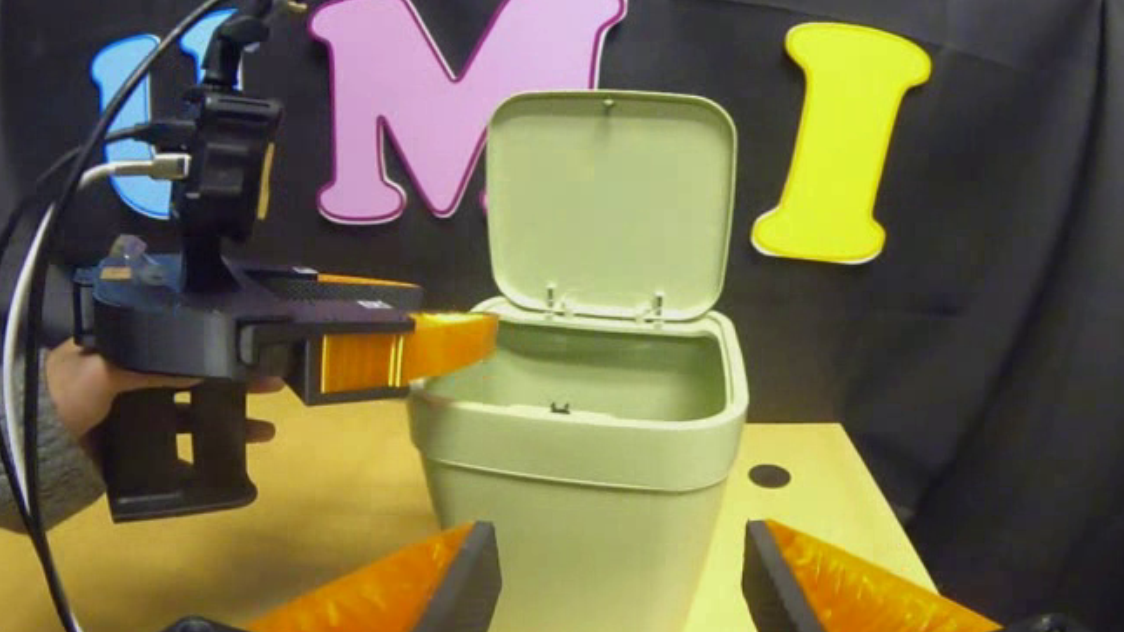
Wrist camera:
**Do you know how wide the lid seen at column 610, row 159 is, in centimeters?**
19.2 centimeters

